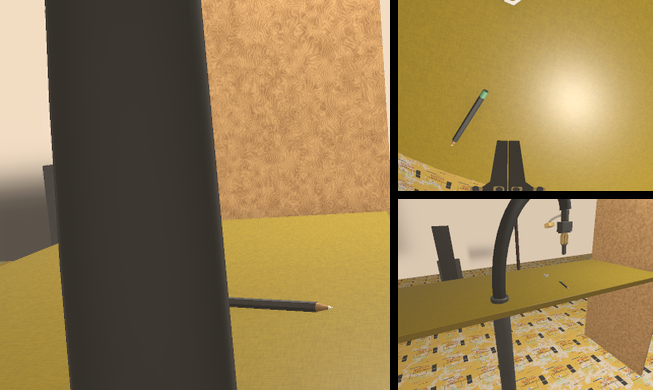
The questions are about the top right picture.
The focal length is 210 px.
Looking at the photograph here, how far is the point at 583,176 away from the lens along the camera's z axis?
1.391ft

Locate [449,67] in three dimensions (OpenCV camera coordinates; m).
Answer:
(-0.123, -0.045, 0.316)

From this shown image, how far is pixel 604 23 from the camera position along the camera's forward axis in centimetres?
30.2

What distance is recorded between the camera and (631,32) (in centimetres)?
31.0

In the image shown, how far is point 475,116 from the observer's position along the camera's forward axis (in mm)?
352

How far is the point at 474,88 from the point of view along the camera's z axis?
1.091 feet

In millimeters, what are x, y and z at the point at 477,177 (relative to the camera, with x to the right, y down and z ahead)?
(-99, 178, 410)

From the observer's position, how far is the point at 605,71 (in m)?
0.334

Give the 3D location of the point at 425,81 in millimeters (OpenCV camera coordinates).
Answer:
(-171, -21, 323)

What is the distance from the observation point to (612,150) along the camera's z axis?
0.402 meters

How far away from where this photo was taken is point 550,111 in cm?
35.6

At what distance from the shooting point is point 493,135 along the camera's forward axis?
0.369 m
